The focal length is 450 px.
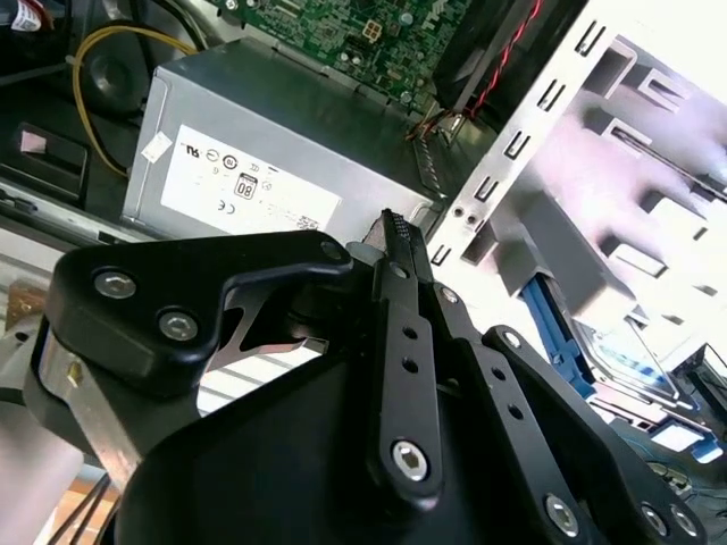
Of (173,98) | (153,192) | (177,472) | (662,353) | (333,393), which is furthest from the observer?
(662,353)

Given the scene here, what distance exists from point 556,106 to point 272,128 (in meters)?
0.117

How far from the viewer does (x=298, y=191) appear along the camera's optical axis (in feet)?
0.695

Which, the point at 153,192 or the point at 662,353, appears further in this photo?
the point at 662,353

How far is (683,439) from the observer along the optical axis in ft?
0.966

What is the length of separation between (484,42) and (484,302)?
10.86 inches

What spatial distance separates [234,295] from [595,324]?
24.0cm

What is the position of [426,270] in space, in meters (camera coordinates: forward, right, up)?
(0.133, 0.019, 0.000)

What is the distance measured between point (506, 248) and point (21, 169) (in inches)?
13.56

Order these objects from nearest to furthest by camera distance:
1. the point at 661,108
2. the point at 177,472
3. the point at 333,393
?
the point at 177,472
the point at 333,393
the point at 661,108

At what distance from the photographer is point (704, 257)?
400 mm

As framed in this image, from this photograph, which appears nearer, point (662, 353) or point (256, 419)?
point (256, 419)

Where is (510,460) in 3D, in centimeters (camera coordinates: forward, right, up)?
(7.1, 2.4, -3.0)

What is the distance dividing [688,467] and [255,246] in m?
2.257

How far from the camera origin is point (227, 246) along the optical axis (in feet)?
0.318

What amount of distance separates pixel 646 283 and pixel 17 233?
469 millimetres

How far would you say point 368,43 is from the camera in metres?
0.302

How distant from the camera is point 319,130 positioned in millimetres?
216

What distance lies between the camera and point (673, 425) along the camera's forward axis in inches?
11.31

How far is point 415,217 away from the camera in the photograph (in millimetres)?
216

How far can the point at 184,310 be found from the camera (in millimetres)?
76

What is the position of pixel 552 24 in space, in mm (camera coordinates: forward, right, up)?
(168, 72, 93)
